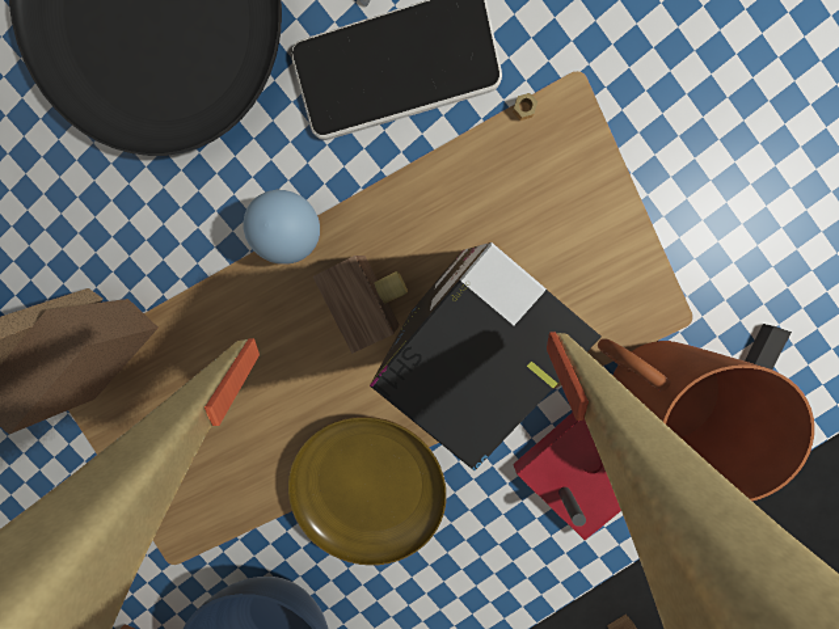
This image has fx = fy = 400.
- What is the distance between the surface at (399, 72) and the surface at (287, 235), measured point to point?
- Approx. 155 mm
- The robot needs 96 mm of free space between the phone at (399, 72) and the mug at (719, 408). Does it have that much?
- Yes
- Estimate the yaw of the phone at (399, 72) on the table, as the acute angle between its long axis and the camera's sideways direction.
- Approx. 14°
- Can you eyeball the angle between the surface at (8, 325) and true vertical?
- Approx. 0°
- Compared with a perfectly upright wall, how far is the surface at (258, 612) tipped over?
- Approx. 90°
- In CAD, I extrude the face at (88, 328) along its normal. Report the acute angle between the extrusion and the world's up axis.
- Approx. 90°
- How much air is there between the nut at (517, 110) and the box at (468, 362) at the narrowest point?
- Approx. 110 mm
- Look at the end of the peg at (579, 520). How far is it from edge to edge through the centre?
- Approx. 10 mm
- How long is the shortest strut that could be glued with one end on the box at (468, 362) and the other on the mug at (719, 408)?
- Approx. 70 mm
